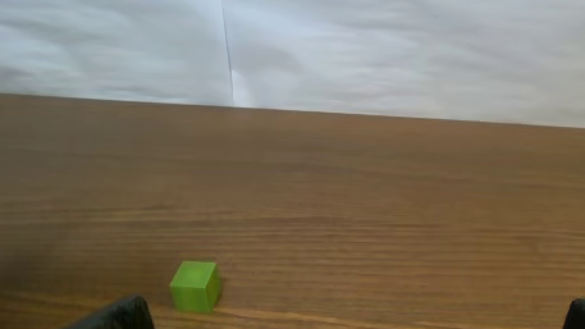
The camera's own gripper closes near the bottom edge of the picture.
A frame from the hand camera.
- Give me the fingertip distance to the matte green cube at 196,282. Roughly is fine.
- 24 cm
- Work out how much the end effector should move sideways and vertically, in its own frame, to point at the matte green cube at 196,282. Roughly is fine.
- left 12 cm, down 13 cm
